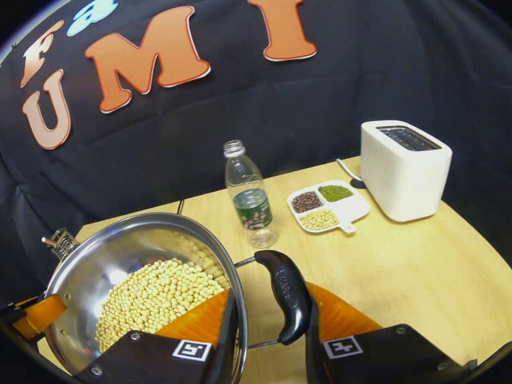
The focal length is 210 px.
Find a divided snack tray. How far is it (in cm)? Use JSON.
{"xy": [350, 208], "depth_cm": 41.0}
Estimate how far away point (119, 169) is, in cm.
56.4
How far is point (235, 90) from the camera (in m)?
0.510
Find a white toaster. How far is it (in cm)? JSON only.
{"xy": [406, 156], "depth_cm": 28.1}
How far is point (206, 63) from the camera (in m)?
0.449
